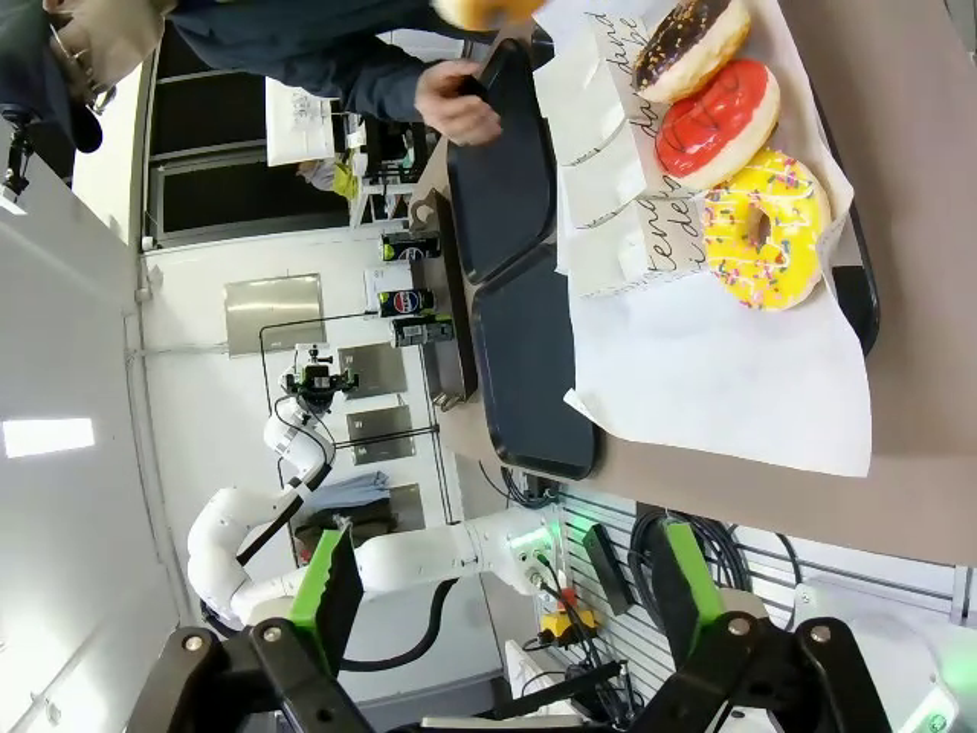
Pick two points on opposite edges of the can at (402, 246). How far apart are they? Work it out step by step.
Real size ~ 10.7 cm
Opposite edges: (380, 246), (438, 246)
Size in the image = 438 - 380 = 58 px
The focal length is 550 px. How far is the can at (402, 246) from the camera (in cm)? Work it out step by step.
Distance from the camera = focal length * real size / size in the image = 550 * 10.7 / 58 = 101.5 cm
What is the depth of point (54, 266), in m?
1.807
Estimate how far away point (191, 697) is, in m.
0.073
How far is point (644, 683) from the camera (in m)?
0.797
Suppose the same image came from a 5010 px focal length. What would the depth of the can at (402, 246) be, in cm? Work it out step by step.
Distance from the camera = focal length * real size / size in the image = 5010 * 10.7 / 58 = 924.3 cm
